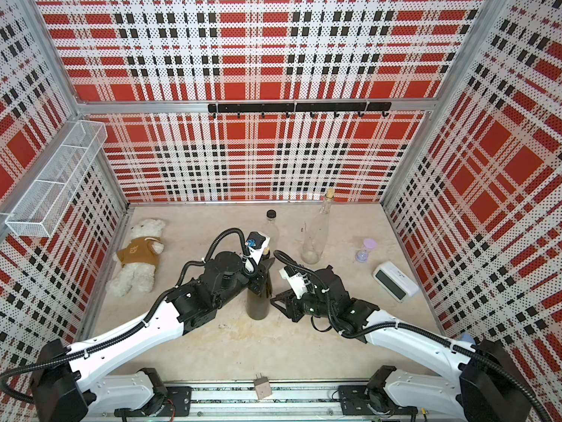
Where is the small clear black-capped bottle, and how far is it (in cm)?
(271, 214), 84.3 cm
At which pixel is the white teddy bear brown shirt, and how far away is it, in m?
(137, 259), 0.981 m
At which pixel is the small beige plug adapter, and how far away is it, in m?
(263, 388), 0.750 m
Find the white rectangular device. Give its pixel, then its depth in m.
(386, 274), 0.931 m
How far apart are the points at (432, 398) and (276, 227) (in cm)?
55.3
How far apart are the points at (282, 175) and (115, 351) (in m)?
0.95
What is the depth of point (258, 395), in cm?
74.7
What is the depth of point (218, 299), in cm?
56.3
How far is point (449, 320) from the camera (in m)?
0.90
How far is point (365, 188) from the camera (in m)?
1.22
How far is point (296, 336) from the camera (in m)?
0.87
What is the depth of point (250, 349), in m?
0.84
